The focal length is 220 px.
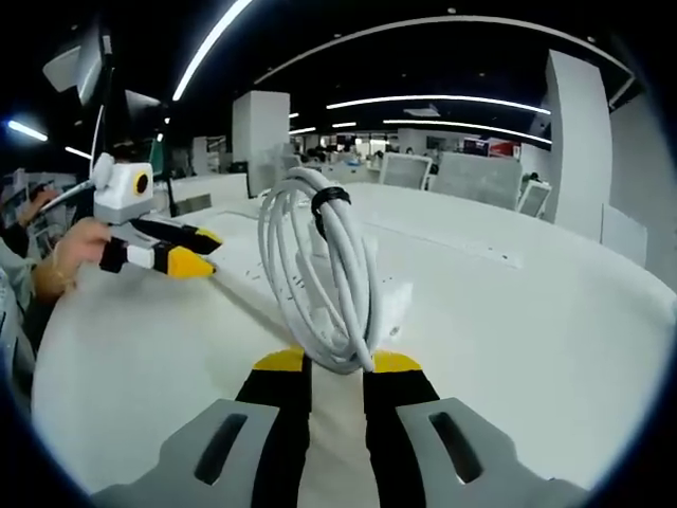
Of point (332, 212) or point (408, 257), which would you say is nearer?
point (332, 212)

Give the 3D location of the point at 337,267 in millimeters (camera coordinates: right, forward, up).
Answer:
(1, 79, -5)

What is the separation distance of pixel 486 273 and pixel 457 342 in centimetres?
14.5

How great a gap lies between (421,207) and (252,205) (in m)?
0.453

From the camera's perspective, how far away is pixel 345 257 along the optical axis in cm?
7.6

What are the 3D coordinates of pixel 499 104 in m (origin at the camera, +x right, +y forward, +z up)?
(2.989, 2.588, 2.739)

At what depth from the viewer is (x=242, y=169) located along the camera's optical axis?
434.8 centimetres

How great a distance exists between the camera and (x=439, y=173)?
1.000 meters

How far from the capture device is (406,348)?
15.0 centimetres

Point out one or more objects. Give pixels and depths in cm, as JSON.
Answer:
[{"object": "white charger block", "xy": [397, 302], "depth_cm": 20.2}]

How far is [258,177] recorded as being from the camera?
4302 millimetres

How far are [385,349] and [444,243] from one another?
0.247 m

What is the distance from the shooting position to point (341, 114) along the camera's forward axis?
4667 millimetres

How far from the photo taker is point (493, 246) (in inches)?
13.08

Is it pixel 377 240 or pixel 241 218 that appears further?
pixel 241 218

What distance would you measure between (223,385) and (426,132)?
5574mm

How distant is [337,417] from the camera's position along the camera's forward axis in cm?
10.2

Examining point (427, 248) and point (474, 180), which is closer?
point (427, 248)
